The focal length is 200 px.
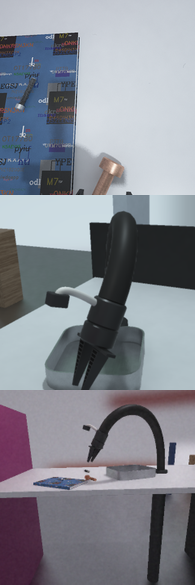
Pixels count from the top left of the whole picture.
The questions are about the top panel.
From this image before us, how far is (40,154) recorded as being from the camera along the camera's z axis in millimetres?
263

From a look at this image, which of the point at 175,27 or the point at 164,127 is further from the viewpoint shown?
the point at 175,27

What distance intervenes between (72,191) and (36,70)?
0.181 m

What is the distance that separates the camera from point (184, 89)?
0.931ft

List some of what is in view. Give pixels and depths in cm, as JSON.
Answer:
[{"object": "book", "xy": [32, 132], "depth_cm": 27.4}, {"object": "bolt", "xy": [25, 95], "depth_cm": 28.4}]

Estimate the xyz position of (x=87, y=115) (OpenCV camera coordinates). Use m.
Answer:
(-0.015, 0.026, 0.288)

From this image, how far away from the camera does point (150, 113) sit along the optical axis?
278 mm

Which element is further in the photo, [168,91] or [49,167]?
[168,91]

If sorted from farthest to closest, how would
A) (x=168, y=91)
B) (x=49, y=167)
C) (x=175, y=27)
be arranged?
1. (x=175, y=27)
2. (x=168, y=91)
3. (x=49, y=167)

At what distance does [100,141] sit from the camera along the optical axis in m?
0.273

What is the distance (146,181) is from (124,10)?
276 mm

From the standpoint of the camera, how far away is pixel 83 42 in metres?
0.329

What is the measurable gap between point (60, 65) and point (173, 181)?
0.746ft

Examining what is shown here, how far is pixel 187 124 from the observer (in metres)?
0.267

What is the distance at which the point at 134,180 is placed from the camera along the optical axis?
25.2 centimetres

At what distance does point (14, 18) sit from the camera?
0.362m

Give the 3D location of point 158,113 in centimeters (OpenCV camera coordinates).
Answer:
(8.7, 2.2, 27.7)

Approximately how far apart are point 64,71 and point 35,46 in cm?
6.9
